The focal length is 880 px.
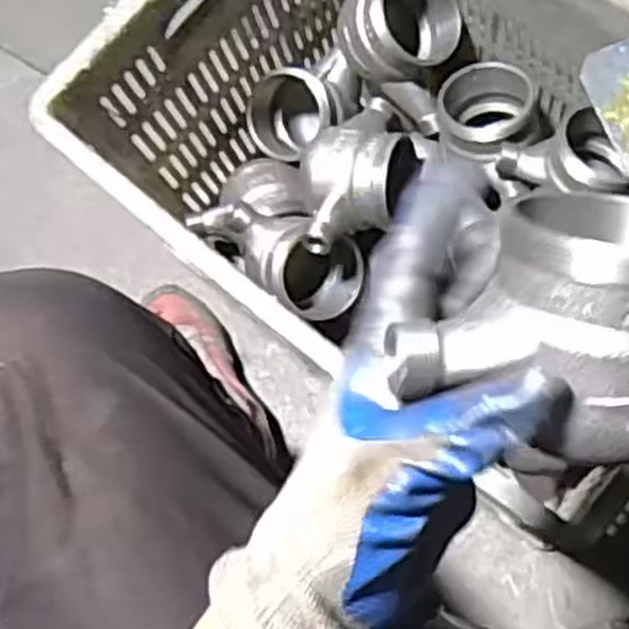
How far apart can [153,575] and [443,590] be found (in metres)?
0.446

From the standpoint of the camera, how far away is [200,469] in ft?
1.288

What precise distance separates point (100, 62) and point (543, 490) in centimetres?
47.0

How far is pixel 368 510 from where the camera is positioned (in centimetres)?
27.4

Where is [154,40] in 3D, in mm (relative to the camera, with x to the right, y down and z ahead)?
(-111, -196, 667)

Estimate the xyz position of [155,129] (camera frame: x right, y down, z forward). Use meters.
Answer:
(-0.123, -0.147, 0.742)

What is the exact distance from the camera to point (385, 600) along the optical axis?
1.001 ft

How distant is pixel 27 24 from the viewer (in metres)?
0.932

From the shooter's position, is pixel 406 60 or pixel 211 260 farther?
pixel 406 60

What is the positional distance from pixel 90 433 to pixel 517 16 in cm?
47.5

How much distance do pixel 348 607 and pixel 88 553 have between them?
0.123 m

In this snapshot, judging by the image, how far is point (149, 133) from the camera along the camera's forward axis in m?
0.738

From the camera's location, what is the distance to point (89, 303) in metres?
0.410

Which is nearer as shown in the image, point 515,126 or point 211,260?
point 211,260

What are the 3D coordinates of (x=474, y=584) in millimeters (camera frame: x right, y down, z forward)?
(140, 236, 747)

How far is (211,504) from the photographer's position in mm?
388

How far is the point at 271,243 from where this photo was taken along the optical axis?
73.8cm

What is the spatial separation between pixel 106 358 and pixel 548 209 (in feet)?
0.654

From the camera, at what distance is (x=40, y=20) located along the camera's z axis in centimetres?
93.4

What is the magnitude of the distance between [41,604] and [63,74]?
38.4 centimetres
